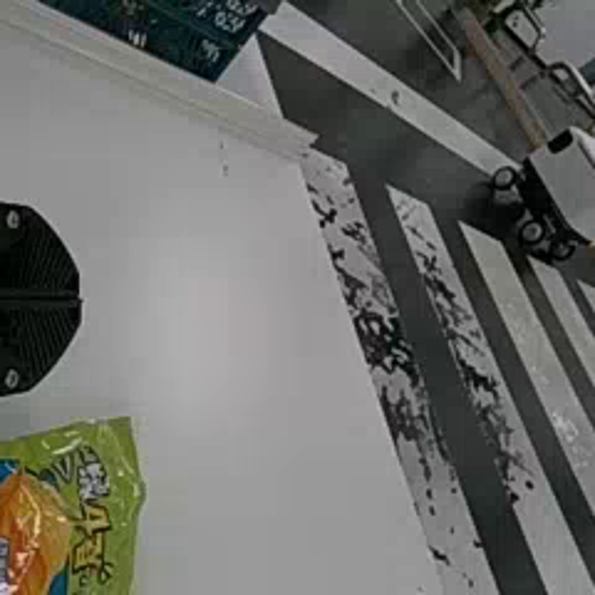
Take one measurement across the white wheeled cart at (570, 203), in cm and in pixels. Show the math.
True size ≈ 76.3 cm
Edges: (543, 149), (590, 241)
Apparent size = √((590 - 543)² + (241 - 149)²) = 103 px
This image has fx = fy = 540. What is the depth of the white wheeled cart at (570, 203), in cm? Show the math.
Depth = focal length · true size / apparent size = 540 · 76.3 / 103 = 400.0 cm
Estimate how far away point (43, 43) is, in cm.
50.9
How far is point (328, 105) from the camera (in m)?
2.940
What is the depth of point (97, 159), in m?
0.487
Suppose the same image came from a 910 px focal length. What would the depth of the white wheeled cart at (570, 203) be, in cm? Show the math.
Depth = focal length · true size / apparent size = 910 · 76.3 / 103 = 674.1 cm
